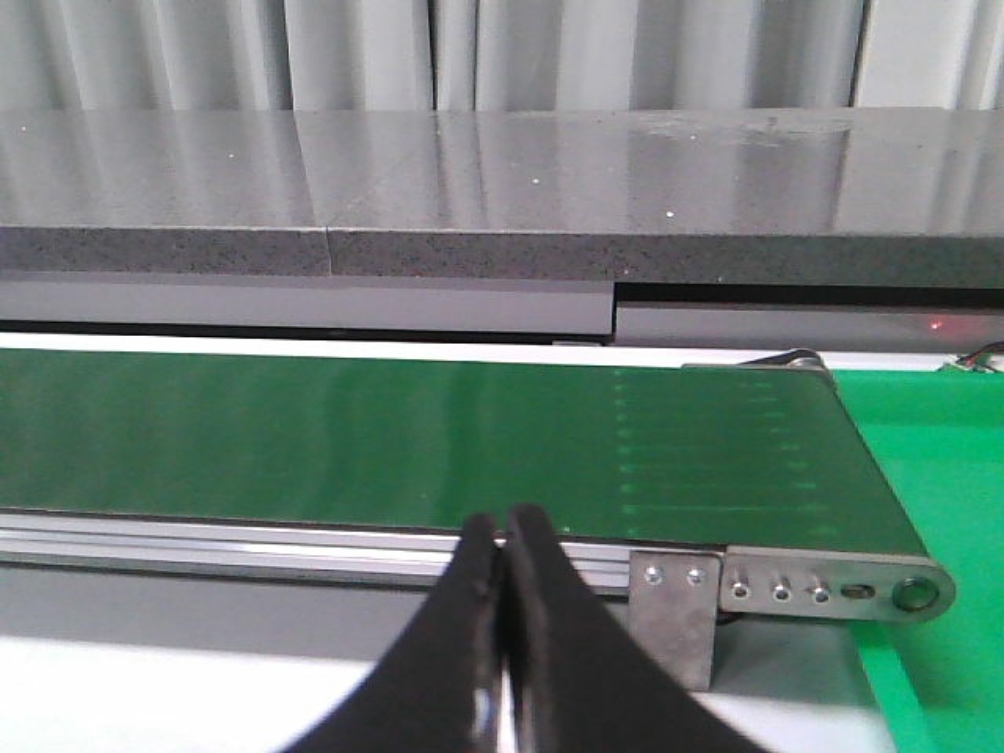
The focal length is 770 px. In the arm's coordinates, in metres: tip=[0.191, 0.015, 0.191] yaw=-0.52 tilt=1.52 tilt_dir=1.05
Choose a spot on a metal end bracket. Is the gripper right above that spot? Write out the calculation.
Metal end bracket: pixel (785, 589)
Going straight down, the gripper lands: below the image
Gap right in the image ≈ 0.101 m
Gap up in the image ≈ 0.132 m
Image right, in the arm's axes = (cos(yaw), sin(yaw)) = (cos(-0.52), sin(-0.52)) = (0.868, -0.497)
Image up, in the arm's axes = (-sin(yaw), cos(yaw)) = (0.497, 0.868)
Move = gap right × image right + gap up × image up = 0.101 × (0.868, -0.497) + 0.132 × (0.497, 0.868) = (0.153, 0.064) m
Target = tip + move = (0.191, 0.015) + (0.153, 0.064) = (0.344, 0.079) m
Distance to move = √(0.153² + 0.064²) = 0.166 m
Lined up (within 0.02 m)? 0.166 ≥ 0.02, so no
